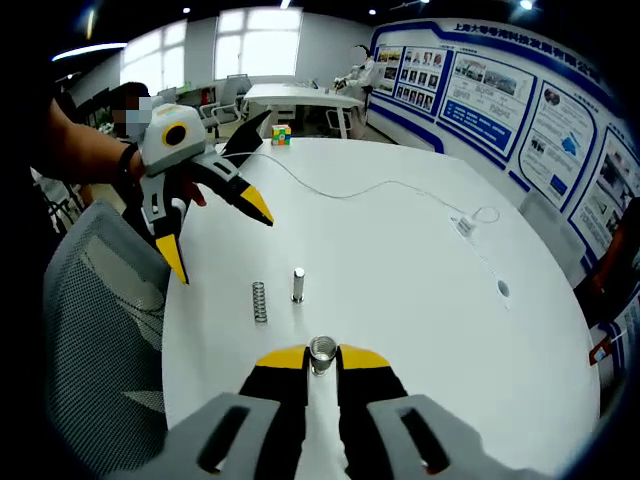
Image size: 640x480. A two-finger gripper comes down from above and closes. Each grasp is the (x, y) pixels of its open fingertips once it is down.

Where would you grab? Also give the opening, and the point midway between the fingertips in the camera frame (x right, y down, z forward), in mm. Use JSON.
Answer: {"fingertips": [[245, 304], [274, 302]], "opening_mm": 37, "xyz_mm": [-79, 70, 247]}

